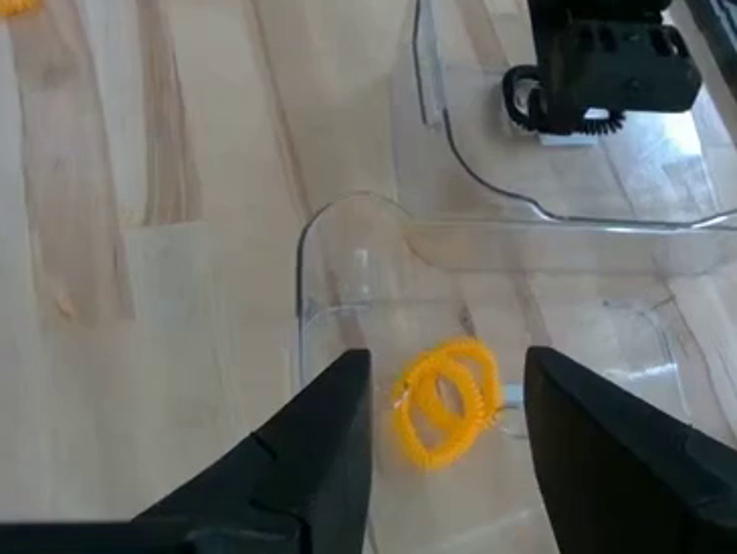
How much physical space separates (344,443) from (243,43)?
1.244ft

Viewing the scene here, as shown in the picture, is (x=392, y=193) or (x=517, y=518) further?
(x=392, y=193)

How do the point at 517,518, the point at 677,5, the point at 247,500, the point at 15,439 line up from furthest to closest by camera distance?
the point at 677,5 → the point at 517,518 → the point at 15,439 → the point at 247,500

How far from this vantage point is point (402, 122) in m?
0.41

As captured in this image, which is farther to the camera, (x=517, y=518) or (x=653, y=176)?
(x=653, y=176)

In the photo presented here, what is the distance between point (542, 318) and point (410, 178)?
0.11 metres

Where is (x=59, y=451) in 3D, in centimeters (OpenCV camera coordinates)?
(-14.0, 7.9, 30.3)

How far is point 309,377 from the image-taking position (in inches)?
13.44

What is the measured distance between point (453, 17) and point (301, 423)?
0.43 meters

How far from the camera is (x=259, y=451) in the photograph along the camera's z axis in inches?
2.80

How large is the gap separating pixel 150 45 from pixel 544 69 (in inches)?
9.27

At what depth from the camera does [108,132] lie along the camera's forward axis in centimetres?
36.6

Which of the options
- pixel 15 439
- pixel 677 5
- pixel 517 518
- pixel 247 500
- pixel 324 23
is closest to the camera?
pixel 247 500

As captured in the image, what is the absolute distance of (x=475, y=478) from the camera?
0.34 meters

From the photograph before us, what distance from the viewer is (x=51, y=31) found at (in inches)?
14.99

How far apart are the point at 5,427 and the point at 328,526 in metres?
0.29

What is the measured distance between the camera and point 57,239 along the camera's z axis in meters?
0.34

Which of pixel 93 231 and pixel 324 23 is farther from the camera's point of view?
pixel 324 23

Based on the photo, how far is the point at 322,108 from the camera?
404 millimetres

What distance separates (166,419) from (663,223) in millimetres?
330

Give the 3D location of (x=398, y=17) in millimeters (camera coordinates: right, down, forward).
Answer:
(21, -177, 445)

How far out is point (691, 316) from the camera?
40.8cm

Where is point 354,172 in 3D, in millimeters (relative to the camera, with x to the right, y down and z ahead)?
(-8, -62, 392)
